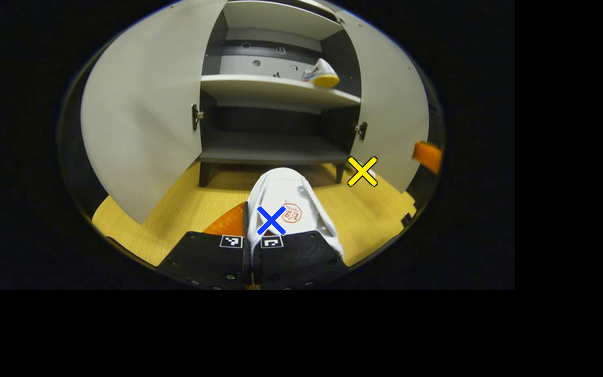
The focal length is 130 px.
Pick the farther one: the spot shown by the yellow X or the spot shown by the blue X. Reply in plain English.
Between the spot shown by the yellow X and the spot shown by the blue X, the more distant from the lens is the spot shown by the yellow X.
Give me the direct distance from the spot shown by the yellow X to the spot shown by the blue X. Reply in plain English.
As the crow flies, the spot shown by the yellow X to the spot shown by the blue X is 63.2 cm.
